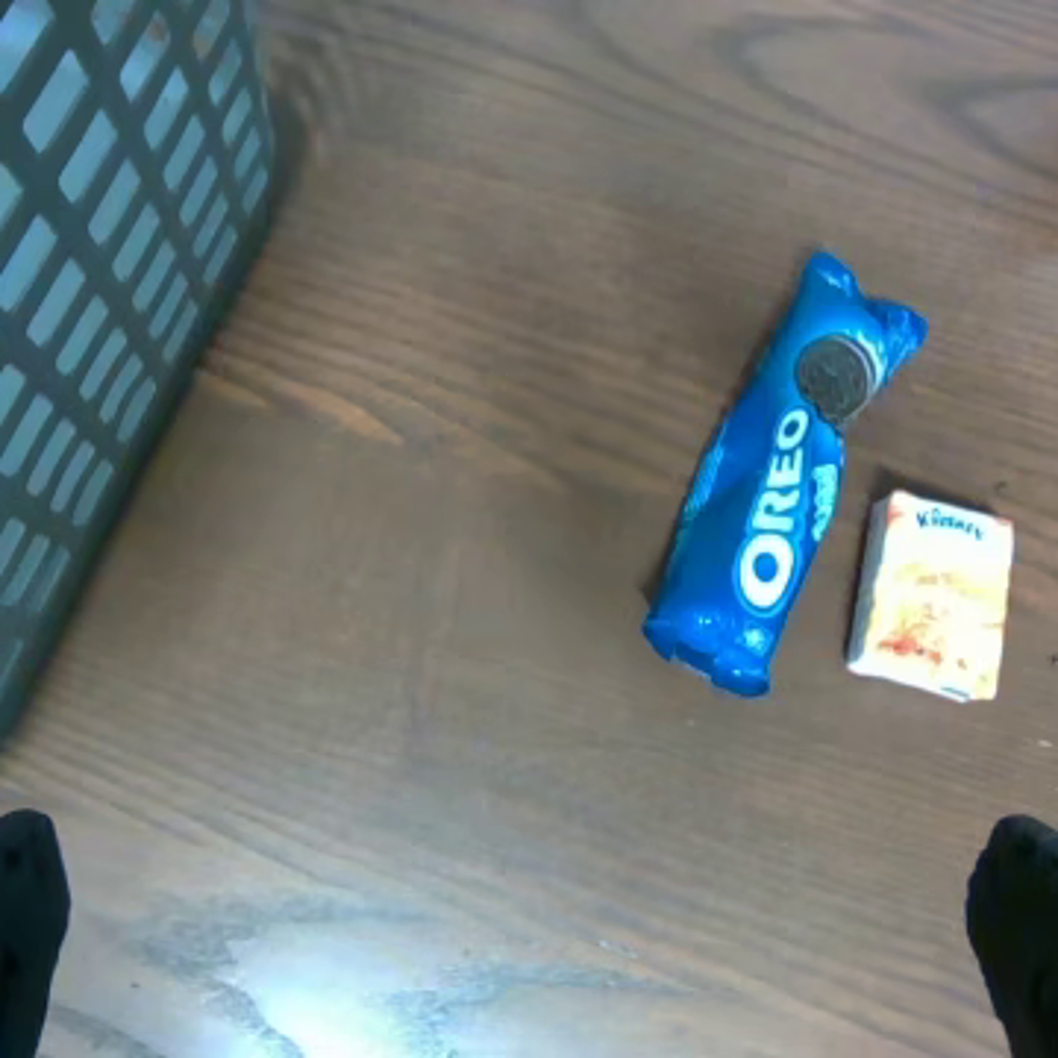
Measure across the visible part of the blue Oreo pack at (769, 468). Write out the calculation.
Physical span: about 5.7 cm
Endpoints: (713, 443), (836, 498)
Span in pixels = sqrt((836 - 713)^2 + (498 - 443)^2) = 135 px
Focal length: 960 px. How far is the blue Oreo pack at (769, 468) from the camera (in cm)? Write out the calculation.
Distance = focal length * physical span / span in pixels = 960 * 5.7 / 135 = 40.5 cm
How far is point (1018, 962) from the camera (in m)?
0.088
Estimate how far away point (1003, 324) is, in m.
0.440
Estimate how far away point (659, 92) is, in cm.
47.4
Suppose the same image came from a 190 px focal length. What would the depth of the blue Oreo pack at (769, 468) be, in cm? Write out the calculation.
Distance = focal length * physical span / span in pixels = 190 * 5.7 / 135 = 8.0 cm
